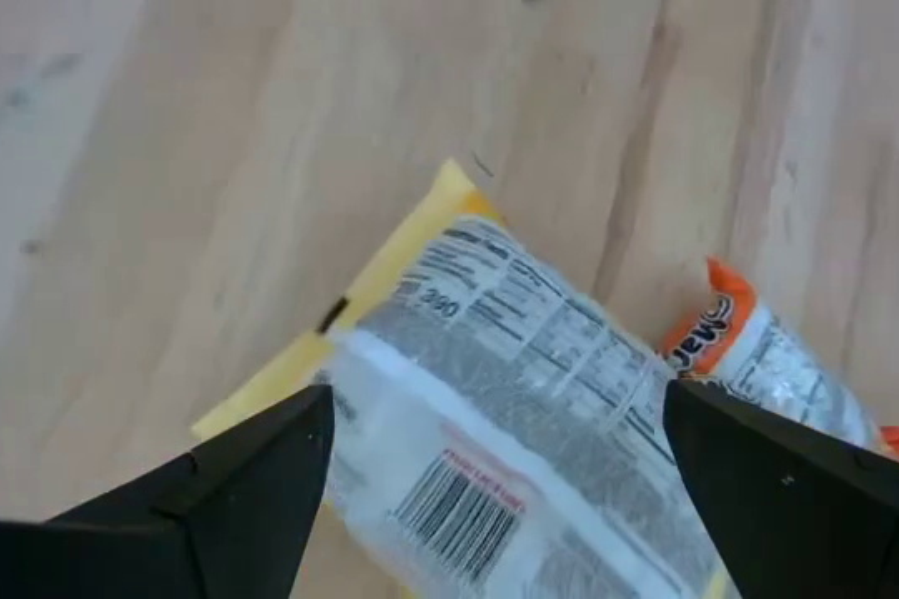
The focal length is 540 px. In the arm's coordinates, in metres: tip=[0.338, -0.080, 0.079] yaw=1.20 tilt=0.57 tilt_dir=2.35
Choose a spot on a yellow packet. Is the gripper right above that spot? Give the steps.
Yellow packet: pixel (525, 415)
Where the gripper would land: (449, 397)
Gap right in the picture ≈ 0.020 m
Gap up in the picture ≈ -0.005 m
Picture right, in the arm's axes = (cos(yaw), sin(yaw)) = (cos(1.20), sin(1.20)) = (0.362, 0.932)
Picture up, in the arm's axes = (-sin(yaw), cos(yaw)) = (-0.932, 0.362)
Move = gap right × picture right + gap up × picture up = 0.020 × (0.362, 0.932) + (-0.005) × (-0.932, 0.362) = (0.012, 0.017) m
Target = tip + move = (0.338, -0.080) + (0.012, 0.017) = (0.350, -0.063) m
Length of the move = √(0.012² + 0.017²) = 0.021 m
Lined up (within 0.02 m)? 0.021 ≥ 0.02, so no
